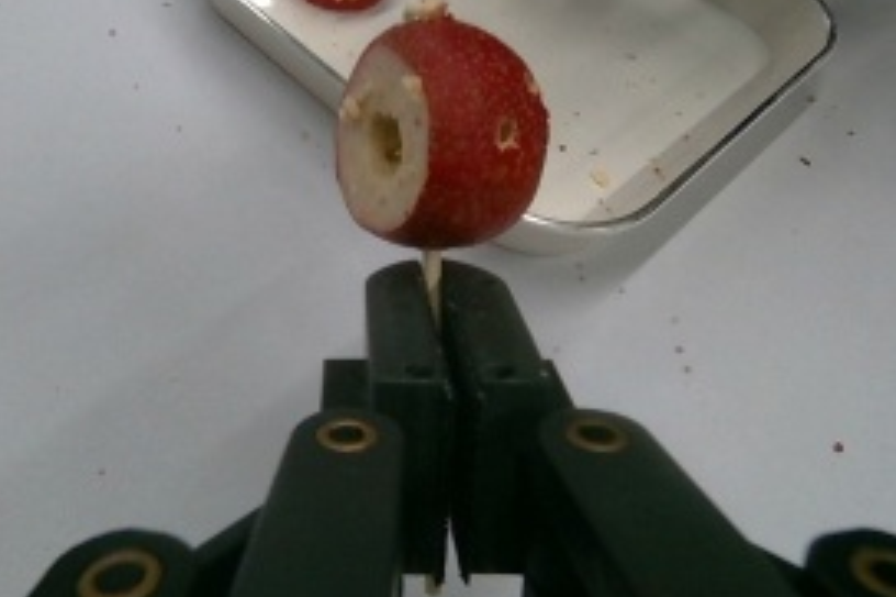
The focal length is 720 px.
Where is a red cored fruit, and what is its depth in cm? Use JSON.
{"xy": [439, 120], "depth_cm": 7.8}
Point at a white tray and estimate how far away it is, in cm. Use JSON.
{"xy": [673, 37], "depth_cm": 21.9}
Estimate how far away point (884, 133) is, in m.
0.211
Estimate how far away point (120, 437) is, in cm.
13.0
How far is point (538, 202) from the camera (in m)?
0.172
